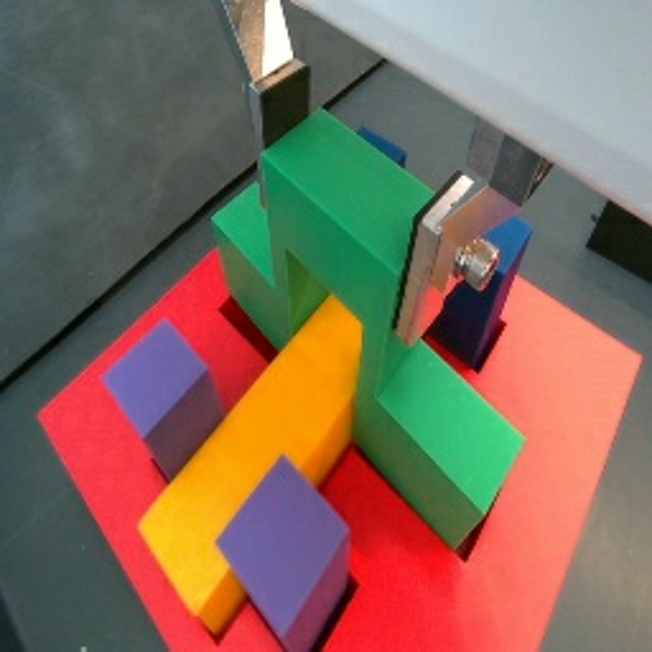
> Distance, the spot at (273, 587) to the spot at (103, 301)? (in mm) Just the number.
272
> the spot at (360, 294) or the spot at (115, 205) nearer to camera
spot at (360, 294)
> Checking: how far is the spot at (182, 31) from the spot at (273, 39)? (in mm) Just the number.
266
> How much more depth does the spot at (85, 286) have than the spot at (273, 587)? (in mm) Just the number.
194
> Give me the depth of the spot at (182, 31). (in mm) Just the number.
351
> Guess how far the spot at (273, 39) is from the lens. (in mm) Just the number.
140
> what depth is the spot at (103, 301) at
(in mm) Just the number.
322
